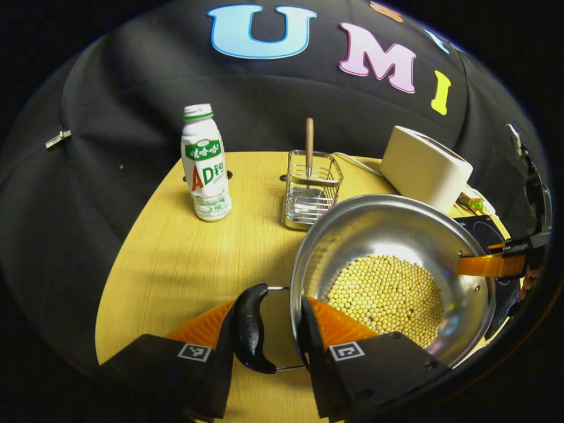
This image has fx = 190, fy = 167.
If you measured from the camera, would pixel (258, 215) or pixel (353, 336) be closer? Answer: pixel (353, 336)
Work out how far pixel (269, 309) is from the camera's viewpoint. Use centimetres. A rough figure will do. Answer: 18cm
How far into the scene is pixel (225, 149), counting from the camera? Use centimetres. A rough figure will do. Answer: 55cm
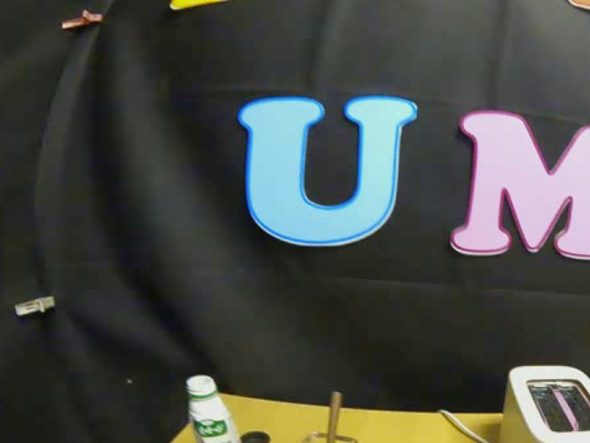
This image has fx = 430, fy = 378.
If you measured from the camera, would pixel (380, 218) or pixel (539, 379) be closer? Answer: pixel (539, 379)
Work out how far pixel (173, 99) is from the camera's viewpoint. Use centimetres. A rough figure will do. Answer: 88cm
How far into the scene is pixel (504, 67), counting from the camera? Use centimetres. A rough figure will do. Answer: 73cm
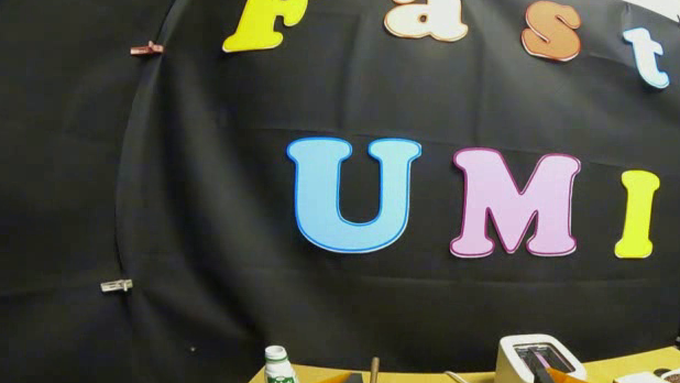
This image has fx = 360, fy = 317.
Work out how far pixel (171, 132) is from the camera's viewpoint. Use centimetres. A rough figure will do. Answer: 94cm
How far into the scene is pixel (670, 222), counting from the camera? Use centimetres. A rough figure will do. Answer: 76cm
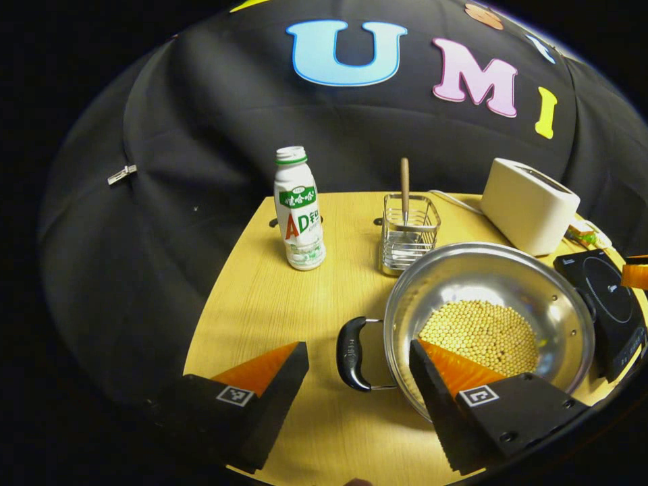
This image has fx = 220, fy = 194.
Work out how far pixel (336, 370) is from the camera's viewpoint. Use centimetres. A rough figure will do. Answer: 19cm
How far into the scene is pixel (462, 272), counting from the camera? Use centimetres. A rough figure will do. Answer: 24cm
